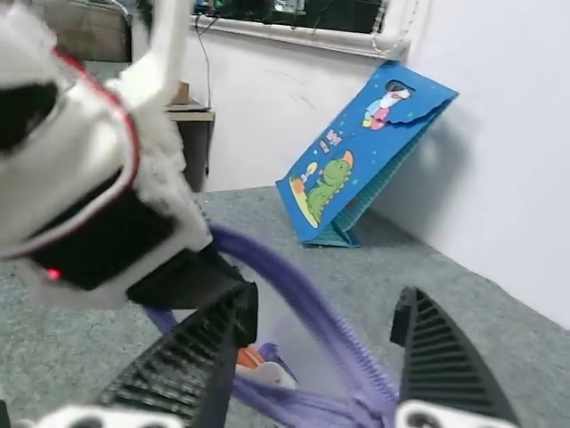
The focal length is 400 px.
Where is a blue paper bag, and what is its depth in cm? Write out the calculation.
Pixel: (360, 161)
Edge pixels: (298, 237), (414, 72)
Size in pixels = √((414 - 298)² + (237 - 72)²) = 202 px
Actual size ≈ 27.8 cm
Depth = focal length × actual size / size in pixels = 400 × 27.8 / 202 = 55.0 cm
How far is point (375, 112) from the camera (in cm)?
58.0
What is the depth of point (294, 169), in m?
0.688
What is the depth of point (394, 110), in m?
0.549
